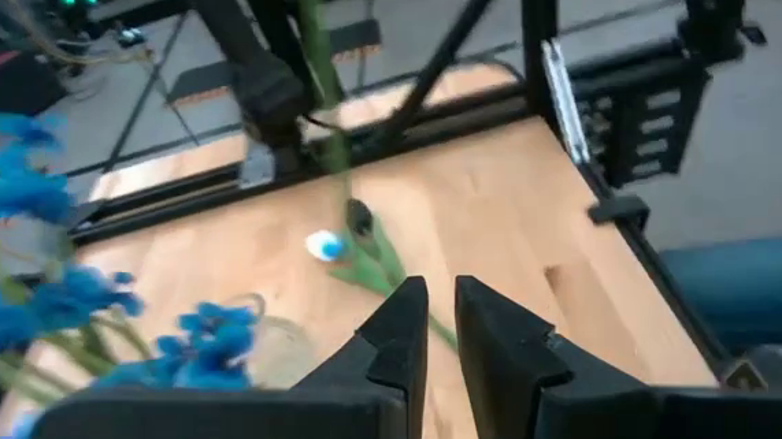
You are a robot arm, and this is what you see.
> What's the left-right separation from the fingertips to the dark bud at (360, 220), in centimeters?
5.8 cm to the left
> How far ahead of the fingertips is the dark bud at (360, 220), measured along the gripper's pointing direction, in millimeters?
405 mm
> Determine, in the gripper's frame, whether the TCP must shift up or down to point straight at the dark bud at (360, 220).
down
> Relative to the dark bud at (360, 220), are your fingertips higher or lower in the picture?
lower
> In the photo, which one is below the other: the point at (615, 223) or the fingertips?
the fingertips
